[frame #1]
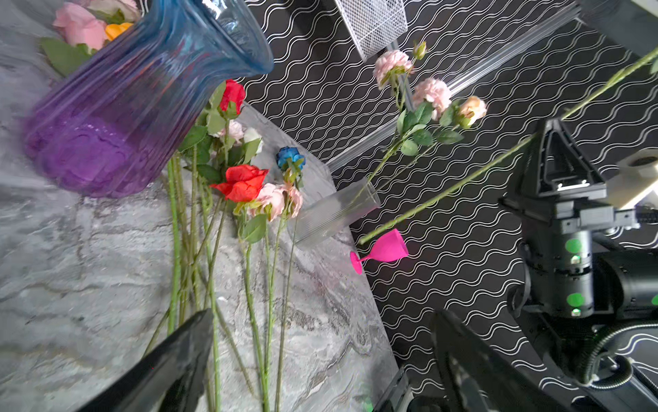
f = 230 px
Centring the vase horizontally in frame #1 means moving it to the right.
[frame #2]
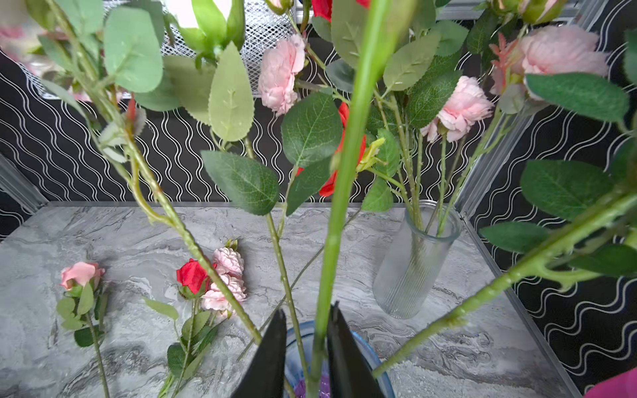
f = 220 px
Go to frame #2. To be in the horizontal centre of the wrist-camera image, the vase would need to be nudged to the left.
